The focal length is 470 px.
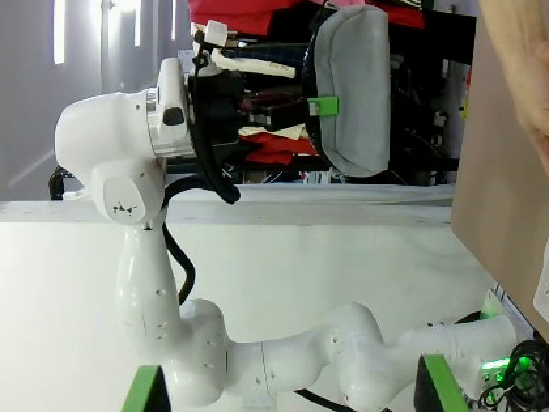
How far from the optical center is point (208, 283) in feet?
6.550

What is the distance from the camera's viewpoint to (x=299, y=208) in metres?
2.118

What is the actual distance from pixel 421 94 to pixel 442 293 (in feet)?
5.925

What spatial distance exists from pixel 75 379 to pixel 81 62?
8.309 ft

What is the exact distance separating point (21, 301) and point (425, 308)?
6.361ft

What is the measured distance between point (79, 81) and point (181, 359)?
3382 millimetres

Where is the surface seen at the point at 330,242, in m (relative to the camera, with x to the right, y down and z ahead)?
(0.230, 0.151, 1.956)

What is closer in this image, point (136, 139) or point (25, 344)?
point (136, 139)

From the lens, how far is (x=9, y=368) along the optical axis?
7.281 feet

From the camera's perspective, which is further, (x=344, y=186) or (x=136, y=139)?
(x=344, y=186)

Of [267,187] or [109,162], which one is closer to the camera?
[109,162]

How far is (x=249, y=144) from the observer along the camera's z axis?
2.060 metres

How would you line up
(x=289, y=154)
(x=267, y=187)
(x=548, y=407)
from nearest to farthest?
(x=548, y=407) < (x=289, y=154) < (x=267, y=187)

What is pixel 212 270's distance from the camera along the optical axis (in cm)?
197.7

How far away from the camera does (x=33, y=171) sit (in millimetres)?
2747

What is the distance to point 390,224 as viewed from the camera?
1.951m

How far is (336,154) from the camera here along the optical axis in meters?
0.598

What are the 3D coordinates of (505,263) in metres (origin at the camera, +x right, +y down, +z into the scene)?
(0.396, 0.095, 0.747)

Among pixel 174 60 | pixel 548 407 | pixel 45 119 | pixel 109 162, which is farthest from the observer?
pixel 45 119

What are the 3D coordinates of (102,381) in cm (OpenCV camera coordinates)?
(-90.1, 90.0, 224.8)

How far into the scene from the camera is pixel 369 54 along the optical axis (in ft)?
1.783

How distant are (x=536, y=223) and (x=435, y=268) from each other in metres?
1.422

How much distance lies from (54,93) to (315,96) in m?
3.000
